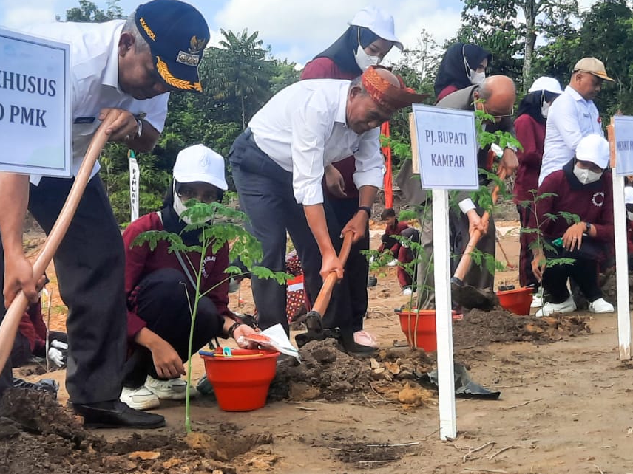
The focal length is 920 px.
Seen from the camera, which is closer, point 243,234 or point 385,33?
point 243,234

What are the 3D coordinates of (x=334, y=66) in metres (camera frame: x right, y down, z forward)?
(0.12, -1.15, 6.15)

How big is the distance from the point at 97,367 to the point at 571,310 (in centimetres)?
524

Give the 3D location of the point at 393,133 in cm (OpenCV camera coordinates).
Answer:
(186, -250, 2199)

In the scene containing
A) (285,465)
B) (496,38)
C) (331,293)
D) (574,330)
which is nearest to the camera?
(285,465)

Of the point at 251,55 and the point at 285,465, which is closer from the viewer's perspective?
the point at 285,465

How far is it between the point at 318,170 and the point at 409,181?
188 centimetres

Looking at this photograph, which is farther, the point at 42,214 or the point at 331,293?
the point at 331,293

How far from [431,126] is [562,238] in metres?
4.32

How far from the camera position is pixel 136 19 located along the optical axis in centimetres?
363

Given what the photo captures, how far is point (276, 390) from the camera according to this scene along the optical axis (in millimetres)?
4744

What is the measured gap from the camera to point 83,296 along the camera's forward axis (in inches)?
151

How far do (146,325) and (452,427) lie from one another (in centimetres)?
161

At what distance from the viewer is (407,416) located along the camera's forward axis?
4389 mm

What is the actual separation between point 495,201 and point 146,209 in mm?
16201

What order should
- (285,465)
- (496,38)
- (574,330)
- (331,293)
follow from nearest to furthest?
(285,465)
(331,293)
(574,330)
(496,38)

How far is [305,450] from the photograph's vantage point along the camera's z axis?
3.76 metres

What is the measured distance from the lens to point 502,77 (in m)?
7.29

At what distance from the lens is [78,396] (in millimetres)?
3909

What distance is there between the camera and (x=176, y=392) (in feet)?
15.6

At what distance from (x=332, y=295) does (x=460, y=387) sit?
1230mm

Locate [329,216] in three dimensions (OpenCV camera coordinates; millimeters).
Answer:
(79, -125, 5608)

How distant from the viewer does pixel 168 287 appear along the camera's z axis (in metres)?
4.49
